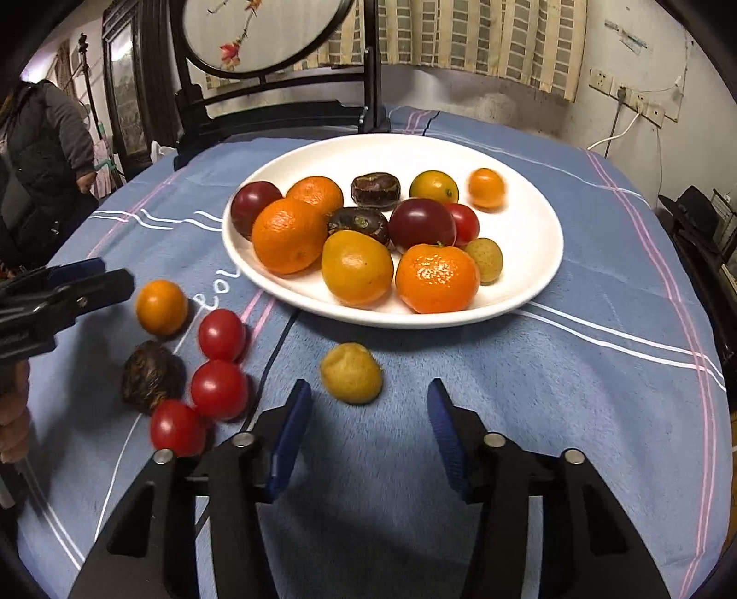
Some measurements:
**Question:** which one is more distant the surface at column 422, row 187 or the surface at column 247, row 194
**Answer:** The surface at column 422, row 187

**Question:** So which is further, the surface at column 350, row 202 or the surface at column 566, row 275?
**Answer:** The surface at column 350, row 202

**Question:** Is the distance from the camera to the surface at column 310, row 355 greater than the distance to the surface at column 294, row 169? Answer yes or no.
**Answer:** No

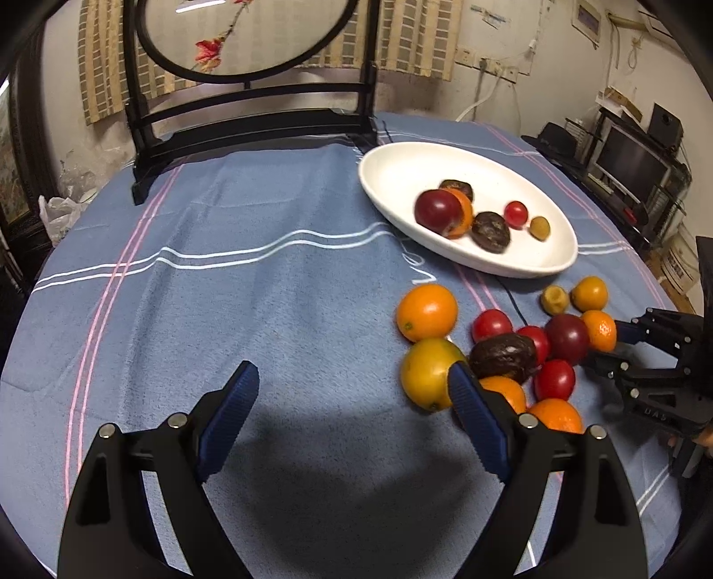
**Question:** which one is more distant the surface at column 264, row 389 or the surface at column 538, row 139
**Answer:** The surface at column 538, row 139

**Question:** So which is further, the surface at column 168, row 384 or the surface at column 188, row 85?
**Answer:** The surface at column 188, row 85

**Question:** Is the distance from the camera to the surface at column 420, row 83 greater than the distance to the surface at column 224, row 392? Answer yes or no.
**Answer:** Yes

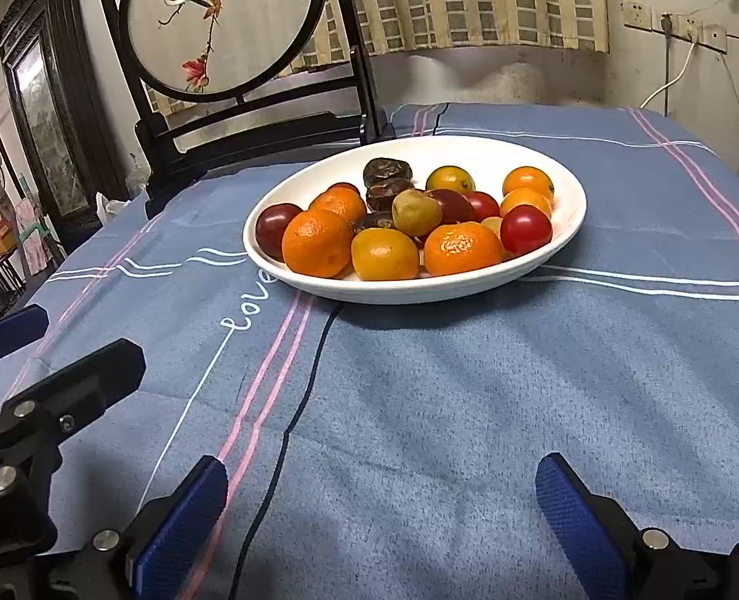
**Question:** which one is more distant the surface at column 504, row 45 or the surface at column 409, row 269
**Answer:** The surface at column 504, row 45

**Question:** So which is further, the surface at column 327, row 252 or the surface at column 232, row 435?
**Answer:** The surface at column 327, row 252

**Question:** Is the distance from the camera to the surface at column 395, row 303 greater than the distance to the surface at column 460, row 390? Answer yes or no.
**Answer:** Yes

